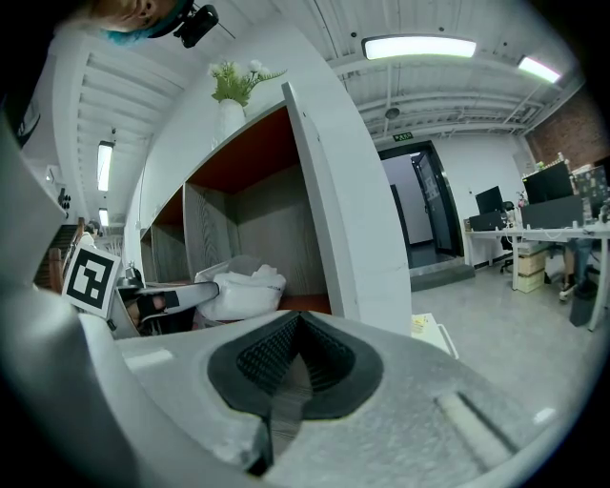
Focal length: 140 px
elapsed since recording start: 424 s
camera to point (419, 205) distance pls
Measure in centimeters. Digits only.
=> 263.6
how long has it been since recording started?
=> It's been 424 s since recording started.
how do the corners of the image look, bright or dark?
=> The corners are dark, with heavy vignetting around the fisheye view.
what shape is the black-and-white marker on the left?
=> It's a square.
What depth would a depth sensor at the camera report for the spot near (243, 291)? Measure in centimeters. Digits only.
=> 18.7
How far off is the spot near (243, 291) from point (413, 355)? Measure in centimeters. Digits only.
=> 19.6
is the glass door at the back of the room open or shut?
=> open
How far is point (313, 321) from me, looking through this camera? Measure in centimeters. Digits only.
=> 9.2
